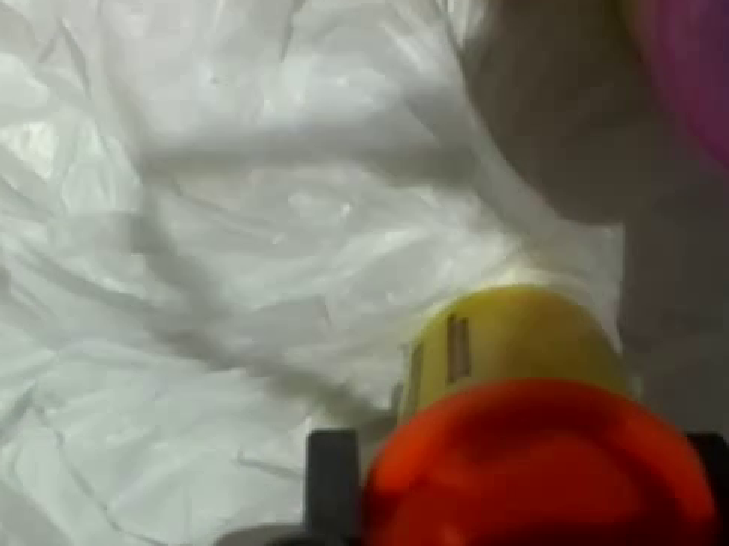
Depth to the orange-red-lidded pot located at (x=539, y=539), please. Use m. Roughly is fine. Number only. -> 0.14
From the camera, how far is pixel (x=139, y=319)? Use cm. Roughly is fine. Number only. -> 20
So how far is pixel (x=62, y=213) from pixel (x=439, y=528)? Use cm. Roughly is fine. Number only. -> 9
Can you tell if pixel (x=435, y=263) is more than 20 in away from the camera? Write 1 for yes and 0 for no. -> 0
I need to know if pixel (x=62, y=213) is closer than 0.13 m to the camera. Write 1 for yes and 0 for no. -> 0
